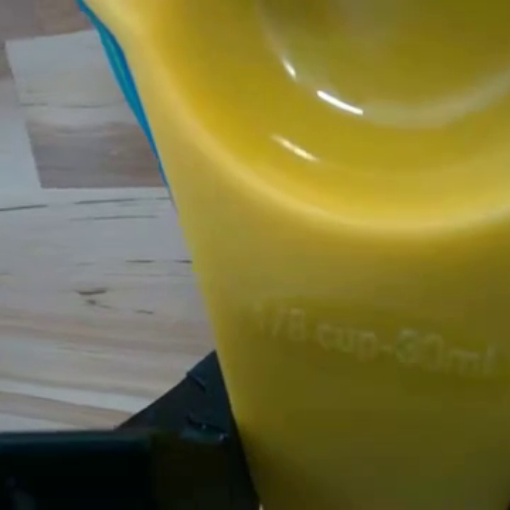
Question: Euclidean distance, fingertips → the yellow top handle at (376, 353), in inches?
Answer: 2.3 inches

